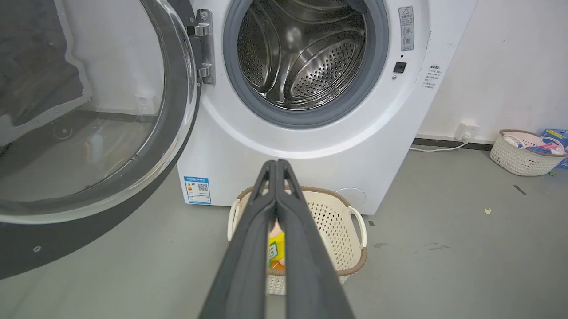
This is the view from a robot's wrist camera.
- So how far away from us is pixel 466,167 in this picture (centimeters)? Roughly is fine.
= 105
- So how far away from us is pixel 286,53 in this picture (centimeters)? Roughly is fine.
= 79
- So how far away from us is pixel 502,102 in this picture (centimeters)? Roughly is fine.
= 104
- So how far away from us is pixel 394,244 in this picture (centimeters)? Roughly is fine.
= 65
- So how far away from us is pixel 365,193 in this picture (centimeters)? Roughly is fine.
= 64
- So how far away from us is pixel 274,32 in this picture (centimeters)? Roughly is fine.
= 75
